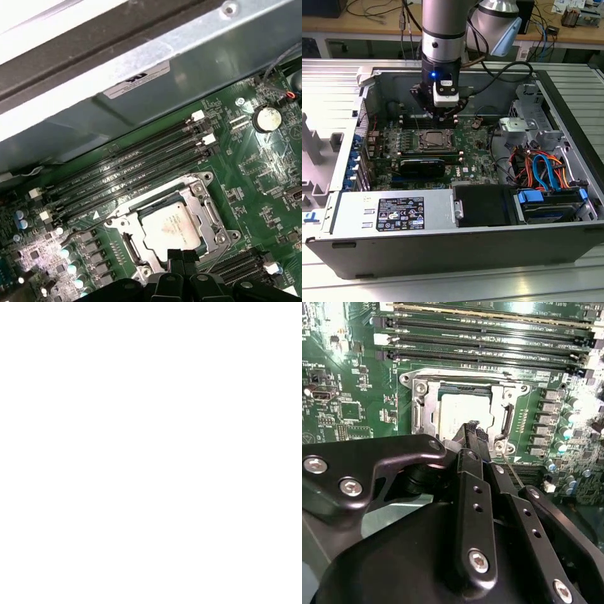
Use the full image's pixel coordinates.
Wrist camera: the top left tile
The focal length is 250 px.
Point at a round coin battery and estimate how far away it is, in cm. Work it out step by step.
Location: (267, 117)
Edge pixels: (252, 118), (281, 118)
Size in the image = 281 - 252 = 29 px
Real size: about 2.4 cm
Distance = focal length * real size / size in the image = 250 * 2.4 / 29 = 20.7 cm
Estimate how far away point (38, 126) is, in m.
0.12
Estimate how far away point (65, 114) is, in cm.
10.6
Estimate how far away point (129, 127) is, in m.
0.20
